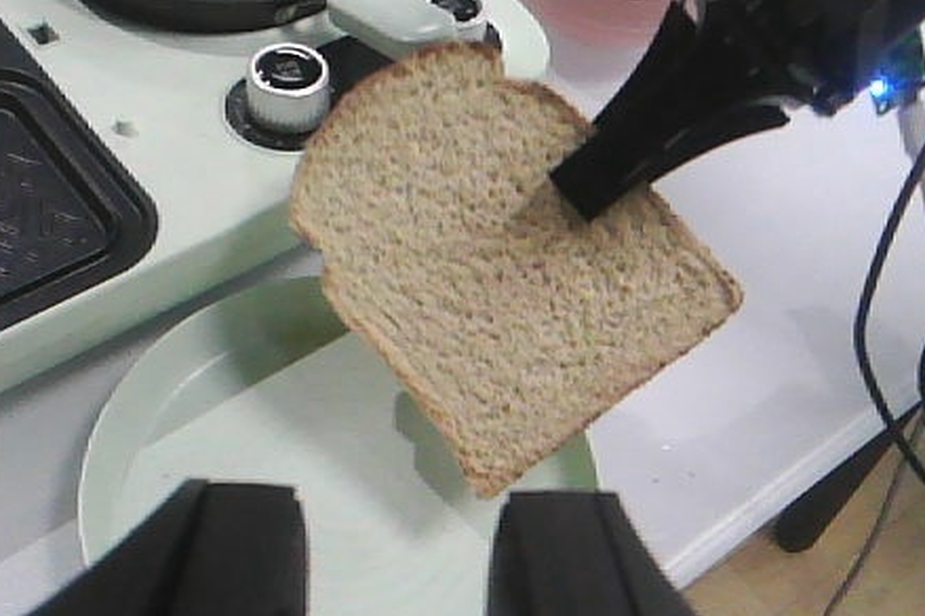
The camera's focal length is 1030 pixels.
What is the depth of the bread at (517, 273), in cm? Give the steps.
True size ≈ 13.4 cm
Edges: (366, 78), (616, 400)
Size in the image = √((616 - 366)² + (400 - 78)²) = 408 px
Distance = focal length · true size / size in the image = 1030 · 13.4 / 408 = 33.8 cm
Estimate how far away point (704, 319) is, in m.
0.32
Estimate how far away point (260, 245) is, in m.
0.41
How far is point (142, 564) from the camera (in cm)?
9.1
